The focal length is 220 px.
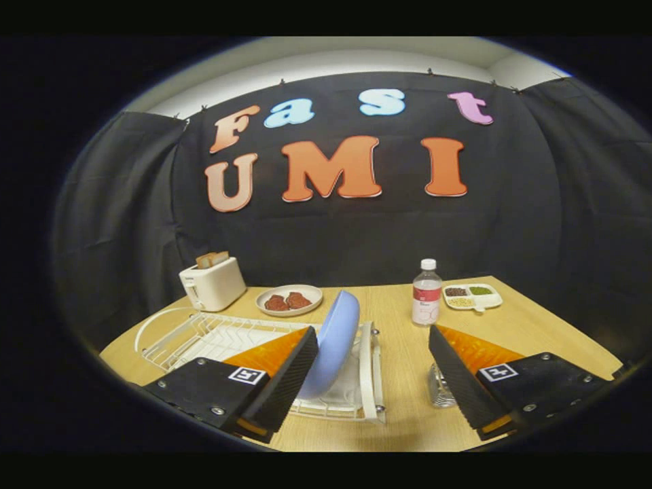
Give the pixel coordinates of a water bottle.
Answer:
(427, 294)

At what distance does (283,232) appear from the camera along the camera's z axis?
811 mm

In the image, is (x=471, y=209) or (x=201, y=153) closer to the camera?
(x=471, y=209)

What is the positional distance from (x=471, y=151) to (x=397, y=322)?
691 millimetres

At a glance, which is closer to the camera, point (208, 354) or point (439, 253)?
point (208, 354)

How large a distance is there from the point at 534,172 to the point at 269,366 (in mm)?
989

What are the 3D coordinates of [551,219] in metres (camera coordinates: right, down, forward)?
(0.859, -0.130, 0.521)

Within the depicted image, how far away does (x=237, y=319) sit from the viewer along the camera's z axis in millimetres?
439

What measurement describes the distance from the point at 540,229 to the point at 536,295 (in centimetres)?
33.0

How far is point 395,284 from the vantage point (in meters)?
0.739

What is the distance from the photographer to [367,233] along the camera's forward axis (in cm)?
73.4

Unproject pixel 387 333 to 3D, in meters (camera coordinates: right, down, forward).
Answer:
(0.121, 0.213, 0.414)

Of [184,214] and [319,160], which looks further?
[184,214]

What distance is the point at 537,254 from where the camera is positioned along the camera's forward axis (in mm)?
567

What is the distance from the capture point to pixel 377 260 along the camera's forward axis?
2.433 feet

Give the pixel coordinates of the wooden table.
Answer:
(401, 421)

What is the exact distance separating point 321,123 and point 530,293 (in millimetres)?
1127

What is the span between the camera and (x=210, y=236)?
0.911 m

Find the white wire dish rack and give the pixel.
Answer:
[196,339]

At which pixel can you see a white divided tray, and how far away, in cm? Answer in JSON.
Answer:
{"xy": [473, 297], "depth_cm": 47.5}

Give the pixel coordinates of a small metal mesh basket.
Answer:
(439,391)

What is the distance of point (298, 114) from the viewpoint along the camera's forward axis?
71.6cm

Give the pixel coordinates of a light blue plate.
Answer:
(336, 337)
